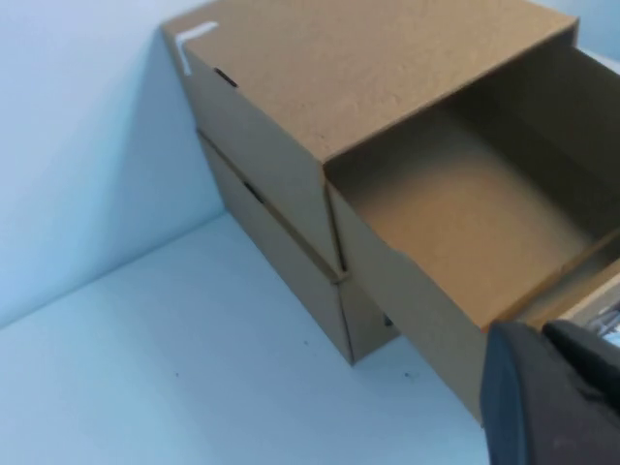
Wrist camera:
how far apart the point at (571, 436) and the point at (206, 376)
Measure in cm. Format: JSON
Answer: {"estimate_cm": 63.3}
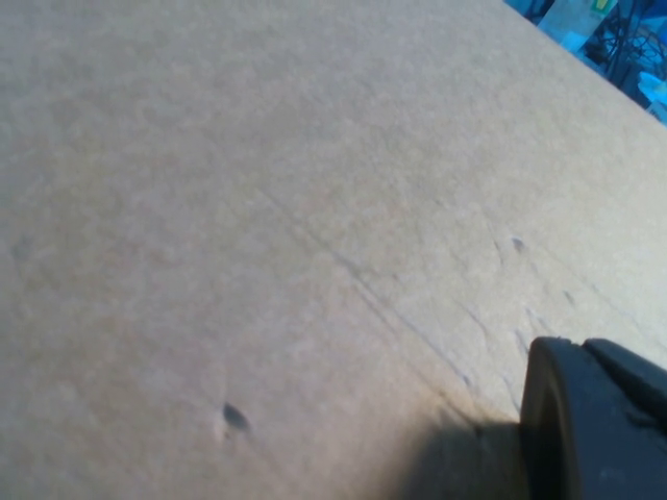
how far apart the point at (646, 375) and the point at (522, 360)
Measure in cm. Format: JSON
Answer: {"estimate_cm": 3.9}
